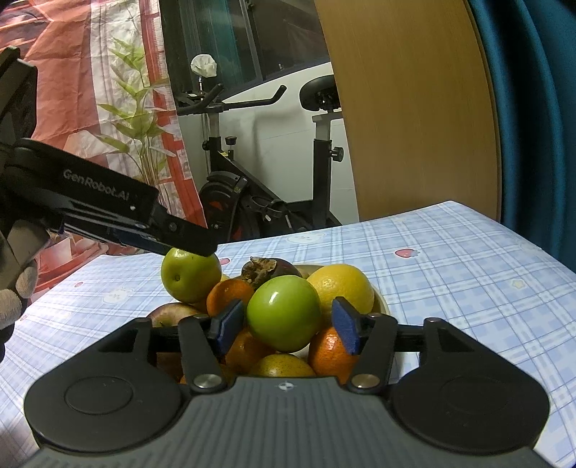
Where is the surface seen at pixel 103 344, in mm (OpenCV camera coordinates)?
(-56, 33, 64)

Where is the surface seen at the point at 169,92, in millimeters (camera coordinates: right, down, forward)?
(-541, -669, 1048)

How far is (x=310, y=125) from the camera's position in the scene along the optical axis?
1189 mm

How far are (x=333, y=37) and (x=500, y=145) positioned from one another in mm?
387

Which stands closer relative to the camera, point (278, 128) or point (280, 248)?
point (280, 248)

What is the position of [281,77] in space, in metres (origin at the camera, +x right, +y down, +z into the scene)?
(-0.018, -0.770, 1.159)

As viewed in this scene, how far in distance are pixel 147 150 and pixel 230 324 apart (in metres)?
1.144

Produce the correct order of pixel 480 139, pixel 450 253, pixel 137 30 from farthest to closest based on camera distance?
pixel 137 30 > pixel 480 139 > pixel 450 253

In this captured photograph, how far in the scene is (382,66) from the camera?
413 millimetres

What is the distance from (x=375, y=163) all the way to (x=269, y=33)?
4.170 feet

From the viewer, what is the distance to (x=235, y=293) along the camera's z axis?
0.177 metres

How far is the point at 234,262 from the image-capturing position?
396 mm

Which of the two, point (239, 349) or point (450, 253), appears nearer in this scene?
point (239, 349)

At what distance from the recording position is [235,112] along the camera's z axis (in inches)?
55.25

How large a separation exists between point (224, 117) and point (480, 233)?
1.487 metres

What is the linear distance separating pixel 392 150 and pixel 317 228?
1.948ft

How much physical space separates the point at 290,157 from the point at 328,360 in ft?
4.207

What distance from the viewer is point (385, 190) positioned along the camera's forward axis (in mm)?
521

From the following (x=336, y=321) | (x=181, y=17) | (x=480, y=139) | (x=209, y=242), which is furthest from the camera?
(x=181, y=17)

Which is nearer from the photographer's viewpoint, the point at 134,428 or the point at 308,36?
the point at 134,428

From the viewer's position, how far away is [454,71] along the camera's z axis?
340 millimetres

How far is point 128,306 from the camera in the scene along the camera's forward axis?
0.321 m

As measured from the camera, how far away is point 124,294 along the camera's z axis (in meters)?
0.361
